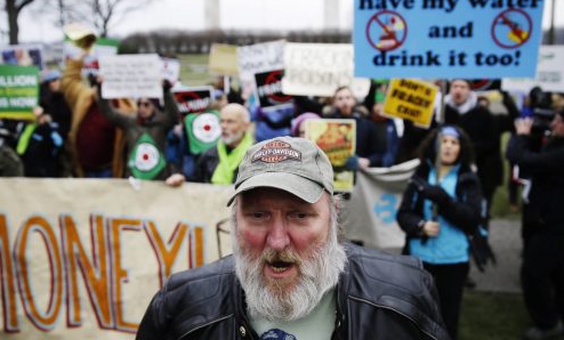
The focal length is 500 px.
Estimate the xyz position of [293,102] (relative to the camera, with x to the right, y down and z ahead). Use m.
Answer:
(0.14, -0.83, 6.03)

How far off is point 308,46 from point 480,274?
3088 millimetres

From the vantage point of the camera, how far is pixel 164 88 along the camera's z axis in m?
4.70

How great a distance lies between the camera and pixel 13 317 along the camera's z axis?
3.57 m

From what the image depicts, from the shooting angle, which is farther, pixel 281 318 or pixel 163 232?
pixel 163 232

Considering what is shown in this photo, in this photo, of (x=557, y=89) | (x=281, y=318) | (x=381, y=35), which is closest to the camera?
(x=281, y=318)

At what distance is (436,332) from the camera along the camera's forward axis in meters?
1.57

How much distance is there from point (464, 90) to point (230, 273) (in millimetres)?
4157

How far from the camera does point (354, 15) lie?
3.20 meters

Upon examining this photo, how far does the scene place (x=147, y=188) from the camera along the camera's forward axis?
338 centimetres

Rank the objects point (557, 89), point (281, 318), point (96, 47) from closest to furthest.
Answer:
1. point (281, 318)
2. point (557, 89)
3. point (96, 47)

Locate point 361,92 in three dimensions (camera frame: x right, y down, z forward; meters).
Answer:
(0.94, -0.92, 5.89)

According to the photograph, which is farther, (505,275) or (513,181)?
(513,181)

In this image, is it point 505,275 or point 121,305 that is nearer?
point 121,305

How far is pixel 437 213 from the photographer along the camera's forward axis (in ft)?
10.5

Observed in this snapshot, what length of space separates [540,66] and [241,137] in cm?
478

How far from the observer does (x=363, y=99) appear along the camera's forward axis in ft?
20.3

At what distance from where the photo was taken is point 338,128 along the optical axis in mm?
4002

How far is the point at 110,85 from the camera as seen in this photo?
4535 mm

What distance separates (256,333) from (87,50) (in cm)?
436

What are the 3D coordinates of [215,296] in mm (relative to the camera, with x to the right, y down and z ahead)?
(-212, 399, 1605)

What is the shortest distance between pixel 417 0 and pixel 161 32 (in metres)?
35.1

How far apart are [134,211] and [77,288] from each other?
68 cm
